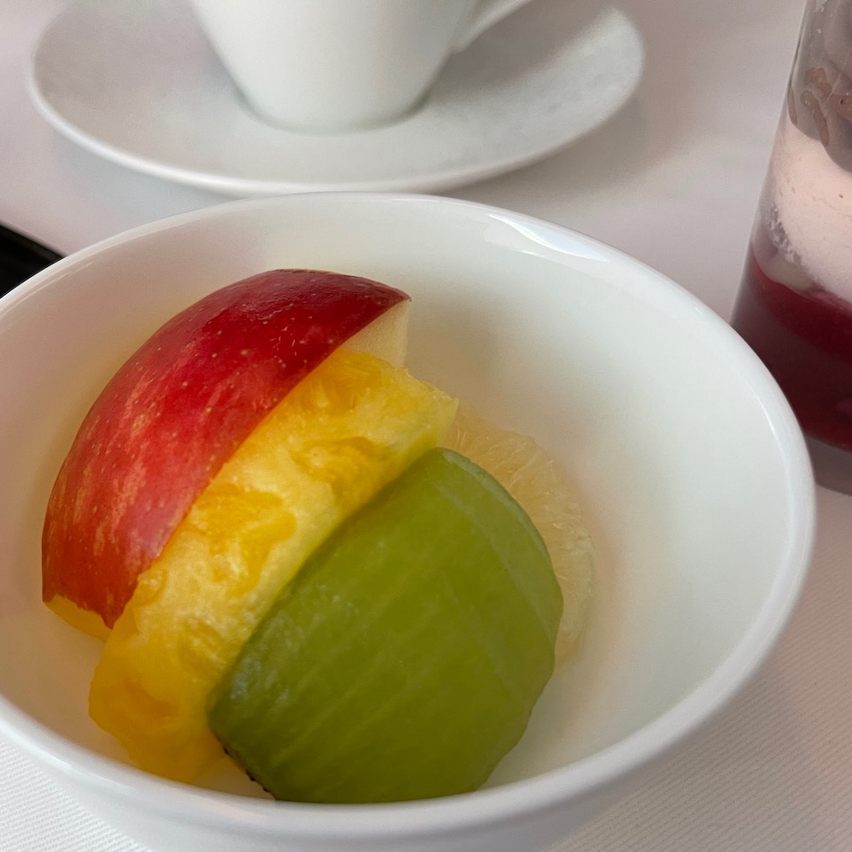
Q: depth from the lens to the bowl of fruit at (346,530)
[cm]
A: About 16.9 cm.
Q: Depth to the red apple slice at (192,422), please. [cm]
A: About 17.7 cm.
